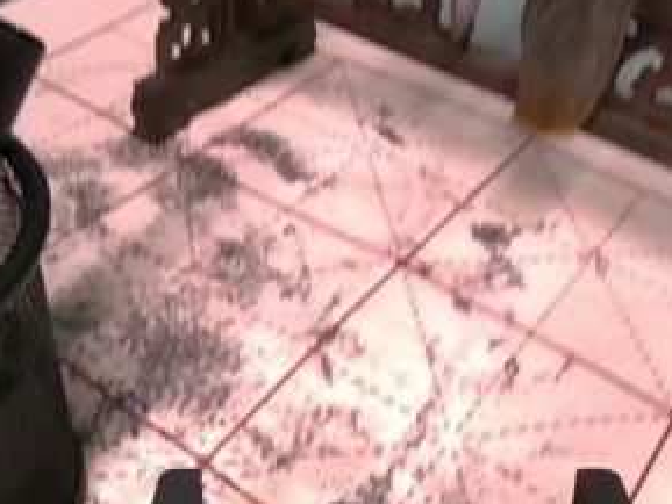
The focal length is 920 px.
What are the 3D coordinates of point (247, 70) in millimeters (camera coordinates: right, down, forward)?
(-37, -76, 383)

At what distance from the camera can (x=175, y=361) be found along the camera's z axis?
0.28 m

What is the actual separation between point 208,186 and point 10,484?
0.523ft

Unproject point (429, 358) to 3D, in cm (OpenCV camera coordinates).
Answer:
(2.9, 3.3, 28.4)

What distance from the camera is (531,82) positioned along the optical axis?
0.882 feet

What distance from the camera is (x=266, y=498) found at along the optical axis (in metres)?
0.24

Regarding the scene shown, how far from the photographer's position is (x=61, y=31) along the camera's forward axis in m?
0.42

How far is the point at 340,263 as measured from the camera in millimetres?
313

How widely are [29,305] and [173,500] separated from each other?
0.198 ft

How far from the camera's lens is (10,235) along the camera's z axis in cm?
19.2

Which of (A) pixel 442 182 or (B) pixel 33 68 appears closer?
(B) pixel 33 68

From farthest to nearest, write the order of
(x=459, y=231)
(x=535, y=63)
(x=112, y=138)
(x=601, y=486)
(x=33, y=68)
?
(x=112, y=138)
(x=459, y=231)
(x=535, y=63)
(x=33, y=68)
(x=601, y=486)

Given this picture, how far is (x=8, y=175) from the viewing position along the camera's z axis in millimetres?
195

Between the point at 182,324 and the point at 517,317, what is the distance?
0.353ft

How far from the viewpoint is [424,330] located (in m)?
0.29

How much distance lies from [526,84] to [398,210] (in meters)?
0.08

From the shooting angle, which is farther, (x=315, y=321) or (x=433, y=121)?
(x=433, y=121)

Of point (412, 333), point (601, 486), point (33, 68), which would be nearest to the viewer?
point (601, 486)

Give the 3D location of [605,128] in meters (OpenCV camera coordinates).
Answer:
(0.086, -0.039, 0.288)

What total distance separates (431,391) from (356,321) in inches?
1.37

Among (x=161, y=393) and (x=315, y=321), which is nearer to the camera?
(x=161, y=393)

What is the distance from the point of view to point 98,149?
0.35 metres

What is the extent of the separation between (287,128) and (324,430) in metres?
0.15
